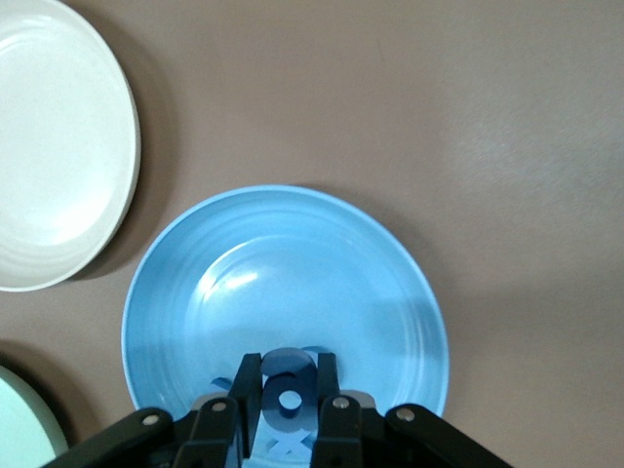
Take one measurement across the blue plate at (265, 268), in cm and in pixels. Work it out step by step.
Actual size ≈ 18.4 cm
Edges: (127, 303), (434, 298)
Apparent size = sqrt((434 - 127)^2 + (303 - 298)^2) = 307 px
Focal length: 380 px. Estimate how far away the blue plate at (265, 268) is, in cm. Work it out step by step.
Depth = focal length * actual size / apparent size = 380 * 18.4 / 307 = 22.8 cm
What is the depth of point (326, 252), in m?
0.229
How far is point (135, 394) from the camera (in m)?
0.238
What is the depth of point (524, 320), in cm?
21.7
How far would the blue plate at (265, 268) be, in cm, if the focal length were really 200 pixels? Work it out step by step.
Depth = focal length * actual size / apparent size = 200 * 18.4 / 307 = 12.0 cm
